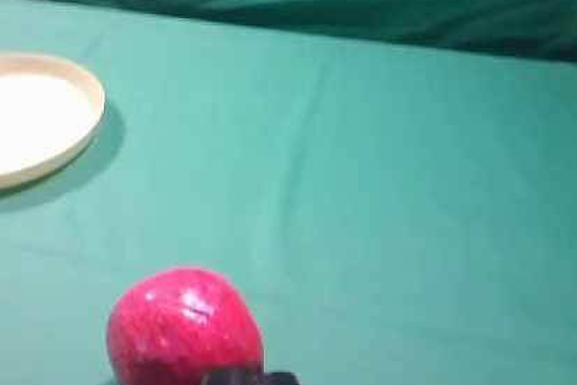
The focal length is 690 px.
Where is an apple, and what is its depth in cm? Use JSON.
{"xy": [183, 343], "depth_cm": 31.8}
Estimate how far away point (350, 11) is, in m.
0.710
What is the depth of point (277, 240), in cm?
47.1
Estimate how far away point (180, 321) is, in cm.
32.2
